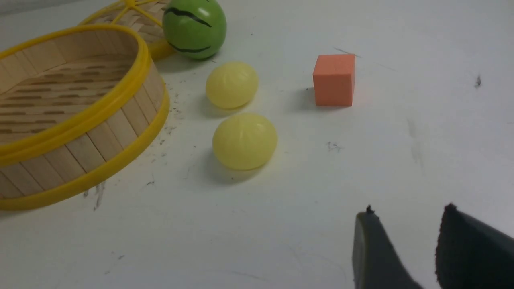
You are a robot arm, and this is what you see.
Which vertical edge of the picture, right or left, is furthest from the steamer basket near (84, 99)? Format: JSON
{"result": "right"}

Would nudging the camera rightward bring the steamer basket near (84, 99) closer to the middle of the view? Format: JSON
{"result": "no"}

